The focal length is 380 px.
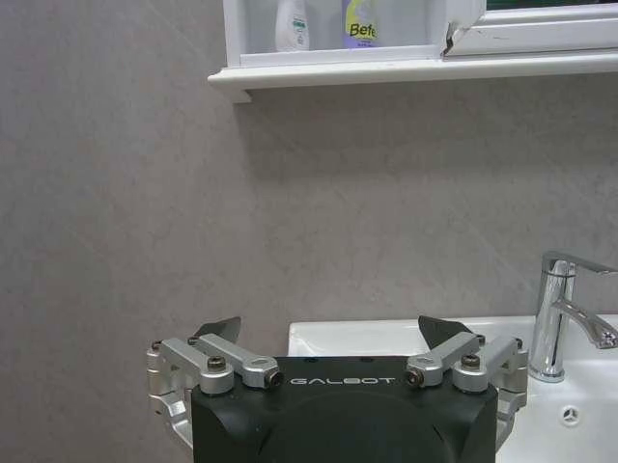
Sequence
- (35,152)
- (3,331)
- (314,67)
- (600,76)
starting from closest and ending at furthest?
(314,67) < (600,76) < (35,152) < (3,331)

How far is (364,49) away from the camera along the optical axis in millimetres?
478

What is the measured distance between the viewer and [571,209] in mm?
602

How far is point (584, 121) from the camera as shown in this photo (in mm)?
578

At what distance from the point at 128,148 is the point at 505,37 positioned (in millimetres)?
564

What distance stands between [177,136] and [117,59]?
0.15m

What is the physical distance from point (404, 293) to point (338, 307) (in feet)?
0.37

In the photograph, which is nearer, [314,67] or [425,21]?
[314,67]

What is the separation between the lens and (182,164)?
615mm

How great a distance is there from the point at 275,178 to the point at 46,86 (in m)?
0.40

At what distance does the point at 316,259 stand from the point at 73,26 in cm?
53.1

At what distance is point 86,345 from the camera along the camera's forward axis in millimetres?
677

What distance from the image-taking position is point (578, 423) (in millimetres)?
520

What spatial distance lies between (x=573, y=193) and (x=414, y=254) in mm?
266

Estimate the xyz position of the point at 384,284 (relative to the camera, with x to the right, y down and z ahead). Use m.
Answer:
(0.123, 0.079, 0.633)

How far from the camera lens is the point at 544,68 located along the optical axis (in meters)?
0.46

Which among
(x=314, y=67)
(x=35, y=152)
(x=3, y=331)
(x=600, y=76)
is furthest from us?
(x=3, y=331)

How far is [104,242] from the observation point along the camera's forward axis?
0.64 m

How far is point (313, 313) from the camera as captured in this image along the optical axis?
0.65m

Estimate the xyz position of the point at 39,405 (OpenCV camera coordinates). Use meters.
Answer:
(-0.507, 0.316, 0.701)

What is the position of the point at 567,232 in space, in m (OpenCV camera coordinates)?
(0.415, -0.006, 0.608)

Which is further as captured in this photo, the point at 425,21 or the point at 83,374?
the point at 83,374
